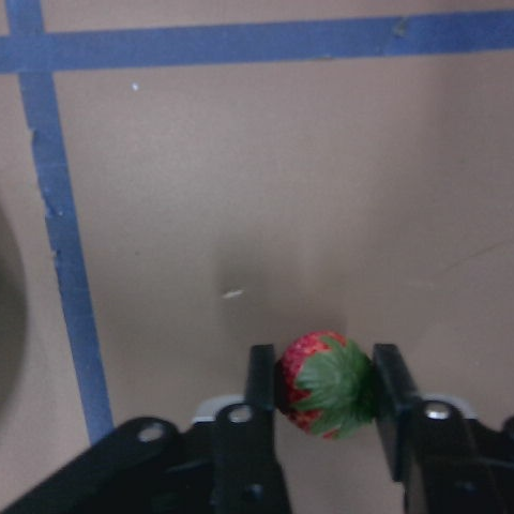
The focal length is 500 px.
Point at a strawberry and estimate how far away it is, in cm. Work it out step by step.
Position in the image: (326, 383)
Endpoints: (326, 332), (326, 438)
Span in pixels = 438 - 332 = 106 px
Physical span ≈ 3.1 cm
Distance = focal length · physical span / span in pixels = 500 · 3.1 / 106 = 14.6 cm
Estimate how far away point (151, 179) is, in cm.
14.7
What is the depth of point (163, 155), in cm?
14.4
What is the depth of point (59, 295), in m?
0.16
